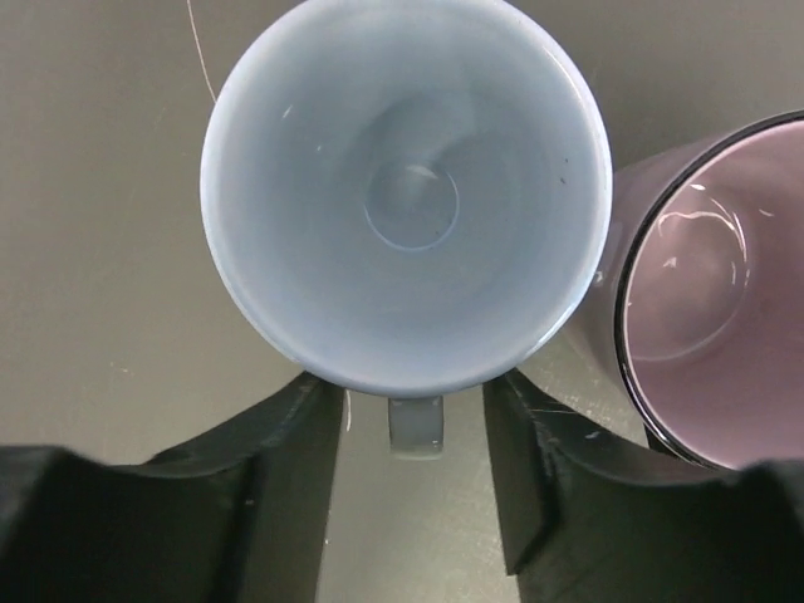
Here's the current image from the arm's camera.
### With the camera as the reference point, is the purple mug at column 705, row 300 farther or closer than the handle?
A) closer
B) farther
B) farther

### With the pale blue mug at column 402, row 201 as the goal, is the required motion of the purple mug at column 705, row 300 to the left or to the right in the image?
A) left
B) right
A) left

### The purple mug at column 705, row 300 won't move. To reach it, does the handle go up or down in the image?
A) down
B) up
B) up

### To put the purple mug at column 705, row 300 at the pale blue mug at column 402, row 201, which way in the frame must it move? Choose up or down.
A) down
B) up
B) up

